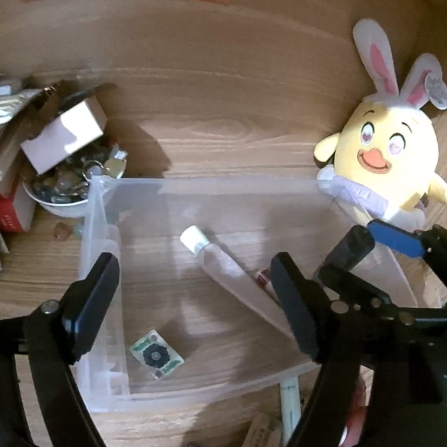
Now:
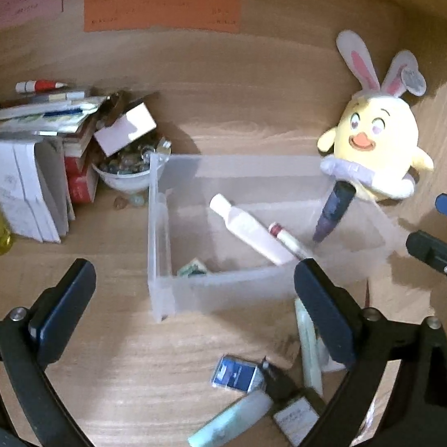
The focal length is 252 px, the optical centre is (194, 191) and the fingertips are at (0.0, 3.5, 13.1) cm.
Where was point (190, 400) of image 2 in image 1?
out of view
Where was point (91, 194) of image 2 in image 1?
[24, 221]
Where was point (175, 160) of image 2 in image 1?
[127, 185]
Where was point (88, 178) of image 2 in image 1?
[18, 202]
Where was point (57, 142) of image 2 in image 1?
out of view
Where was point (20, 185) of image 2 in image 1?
out of view
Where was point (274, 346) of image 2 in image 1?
[252, 436]
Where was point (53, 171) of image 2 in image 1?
out of view
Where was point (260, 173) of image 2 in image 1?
[247, 199]
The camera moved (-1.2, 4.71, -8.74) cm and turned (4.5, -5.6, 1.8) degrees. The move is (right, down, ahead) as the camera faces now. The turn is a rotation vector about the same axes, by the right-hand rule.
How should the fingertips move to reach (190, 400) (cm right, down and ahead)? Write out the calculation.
In image 1: out of view, so can't triangulate
Depth by eye ≈ 15.3 cm
Right of the camera ≈ -0.4 cm
Down from the camera ≈ 17.1 cm
From the fingertips = (right, down, depth) − fingertips = (-0.4, 17.1, 15.3) − (0.0, 3.5, 13.1) = (-0.4, 13.6, 2.2) cm
Would closing now pinch that exact spot? no
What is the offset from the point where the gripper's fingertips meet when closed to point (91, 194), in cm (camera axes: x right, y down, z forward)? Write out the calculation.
In image 1: (24, 221)
Lens distortion: too large to triangulate
Depth by eye ≈ 30.5 cm
Right of the camera ≈ -13.3 cm
Down from the camera ≈ 0.4 cm
From the fingertips = (right, down, depth) − fingertips = (-13.3, 0.4, 30.5) − (0.0, 3.5, 13.1) = (-13.3, -3.1, 17.4) cm
Would closing now pinch that exact spot? no
